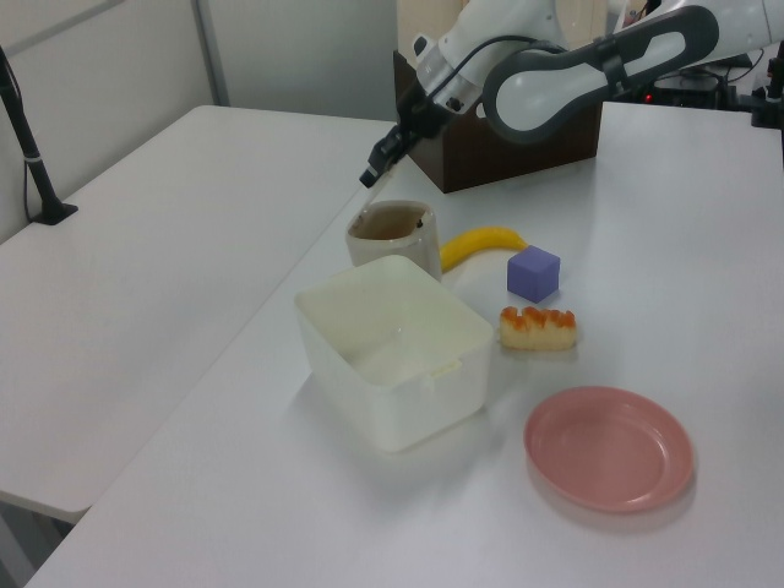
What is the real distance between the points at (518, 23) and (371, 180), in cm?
31.0
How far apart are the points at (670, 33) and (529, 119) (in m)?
0.170
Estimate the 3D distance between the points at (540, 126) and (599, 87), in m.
0.076
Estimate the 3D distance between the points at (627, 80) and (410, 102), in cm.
29.2
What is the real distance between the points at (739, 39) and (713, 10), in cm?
4.7
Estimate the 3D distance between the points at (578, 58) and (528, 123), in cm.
8.8
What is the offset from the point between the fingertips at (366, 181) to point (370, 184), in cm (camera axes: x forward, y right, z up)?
-1.0, 0.6, -0.5
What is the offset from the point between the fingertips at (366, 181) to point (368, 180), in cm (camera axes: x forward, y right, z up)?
-1.6, 0.2, -0.1
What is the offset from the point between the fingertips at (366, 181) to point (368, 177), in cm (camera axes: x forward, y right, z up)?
-2.1, 0.3, 0.4
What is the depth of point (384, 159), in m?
1.023
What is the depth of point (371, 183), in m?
1.102
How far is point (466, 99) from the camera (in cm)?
97.3
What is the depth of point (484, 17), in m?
0.906
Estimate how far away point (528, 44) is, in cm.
92.6
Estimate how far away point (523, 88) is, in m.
0.844
